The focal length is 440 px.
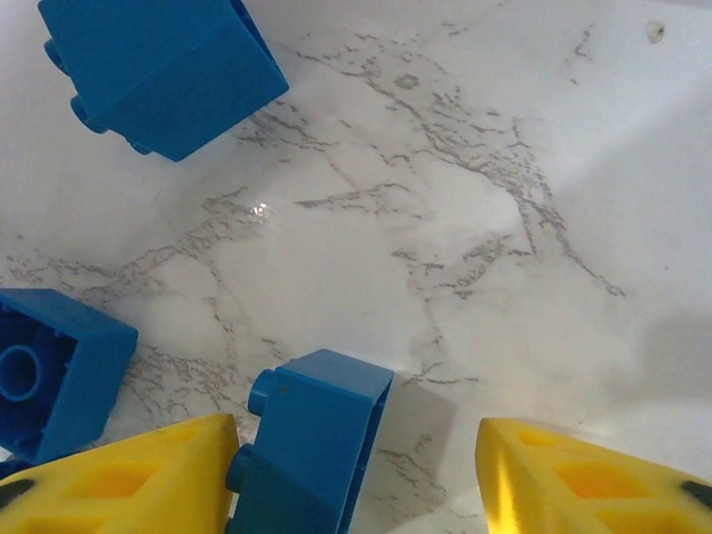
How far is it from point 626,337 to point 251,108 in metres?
0.107

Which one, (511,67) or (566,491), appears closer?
(566,491)

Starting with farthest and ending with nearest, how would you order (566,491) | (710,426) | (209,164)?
(209,164) > (710,426) > (566,491)

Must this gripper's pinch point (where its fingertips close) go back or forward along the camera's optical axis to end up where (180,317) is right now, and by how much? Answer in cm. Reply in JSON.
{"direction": "forward", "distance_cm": 2.6}

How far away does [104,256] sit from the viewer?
126mm

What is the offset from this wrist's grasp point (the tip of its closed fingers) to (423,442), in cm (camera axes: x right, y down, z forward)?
(1.6, 0.5, 1.1)

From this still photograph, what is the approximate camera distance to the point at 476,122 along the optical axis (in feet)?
0.350

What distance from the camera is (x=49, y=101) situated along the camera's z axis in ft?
0.436

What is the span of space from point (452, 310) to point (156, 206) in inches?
3.39

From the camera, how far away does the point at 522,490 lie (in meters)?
0.074

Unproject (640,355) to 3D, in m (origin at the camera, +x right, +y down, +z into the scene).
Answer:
(0.063, 0.019, 0.096)

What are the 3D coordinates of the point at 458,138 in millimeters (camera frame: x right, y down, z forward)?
(25, -32, 107)

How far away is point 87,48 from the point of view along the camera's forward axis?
9.3cm

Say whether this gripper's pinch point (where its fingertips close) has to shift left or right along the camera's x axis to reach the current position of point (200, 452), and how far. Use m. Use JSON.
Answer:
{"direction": "left", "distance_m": 0.028}

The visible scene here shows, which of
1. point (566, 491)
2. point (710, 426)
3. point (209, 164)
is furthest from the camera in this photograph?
point (209, 164)

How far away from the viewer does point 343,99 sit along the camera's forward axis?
0.114 meters

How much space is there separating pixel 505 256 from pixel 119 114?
93 mm

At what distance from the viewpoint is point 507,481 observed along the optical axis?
80 mm

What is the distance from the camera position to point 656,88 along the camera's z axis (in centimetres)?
9.9

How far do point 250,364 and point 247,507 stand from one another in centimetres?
4.0

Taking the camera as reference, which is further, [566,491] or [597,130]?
[597,130]

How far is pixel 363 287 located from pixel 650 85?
81 millimetres

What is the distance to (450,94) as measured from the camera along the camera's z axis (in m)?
0.108

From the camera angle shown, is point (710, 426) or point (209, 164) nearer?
point (710, 426)

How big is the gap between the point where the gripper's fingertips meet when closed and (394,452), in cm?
1.7

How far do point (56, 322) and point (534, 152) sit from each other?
0.385ft

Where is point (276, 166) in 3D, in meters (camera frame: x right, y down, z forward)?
(-0.021, -0.028, 0.117)
